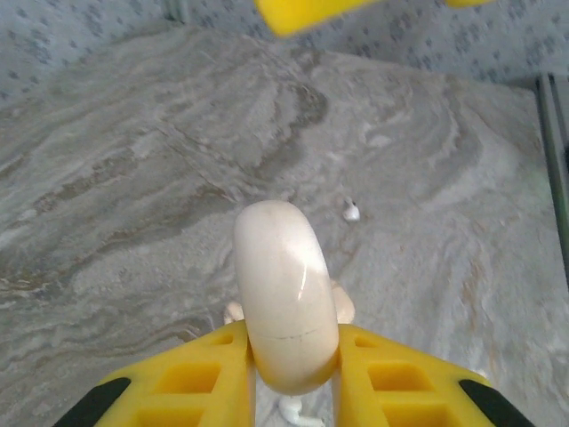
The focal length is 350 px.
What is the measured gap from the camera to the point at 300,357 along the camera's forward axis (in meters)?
0.070

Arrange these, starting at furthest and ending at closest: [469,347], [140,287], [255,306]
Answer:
[140,287]
[469,347]
[255,306]

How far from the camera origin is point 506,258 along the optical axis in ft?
1.086

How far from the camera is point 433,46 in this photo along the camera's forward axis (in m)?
0.625

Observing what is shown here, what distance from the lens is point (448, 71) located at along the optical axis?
643 millimetres

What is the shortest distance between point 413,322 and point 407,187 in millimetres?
162

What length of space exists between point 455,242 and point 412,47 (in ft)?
1.484

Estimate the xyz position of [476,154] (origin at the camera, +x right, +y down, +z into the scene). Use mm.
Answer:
(236, -75, 435)

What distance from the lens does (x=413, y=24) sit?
0.611 m

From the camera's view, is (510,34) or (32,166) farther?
(510,34)

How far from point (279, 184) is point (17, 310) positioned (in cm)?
26.2

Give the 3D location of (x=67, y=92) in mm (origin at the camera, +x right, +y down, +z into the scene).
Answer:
(-325, -179, 506)

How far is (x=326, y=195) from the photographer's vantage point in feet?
1.243

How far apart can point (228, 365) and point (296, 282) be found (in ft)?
0.067

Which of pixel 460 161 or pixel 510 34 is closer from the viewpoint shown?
pixel 460 161

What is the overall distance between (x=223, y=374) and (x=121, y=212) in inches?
13.14

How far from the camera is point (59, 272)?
12.07 inches

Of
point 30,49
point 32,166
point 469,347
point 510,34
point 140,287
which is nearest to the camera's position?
point 469,347

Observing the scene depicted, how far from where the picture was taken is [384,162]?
41.9cm

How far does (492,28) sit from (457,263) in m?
0.468

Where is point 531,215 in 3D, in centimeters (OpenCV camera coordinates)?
(25.9, 0.2, 36.8)

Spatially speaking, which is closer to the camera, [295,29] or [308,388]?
[308,388]

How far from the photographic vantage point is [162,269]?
0.312 meters
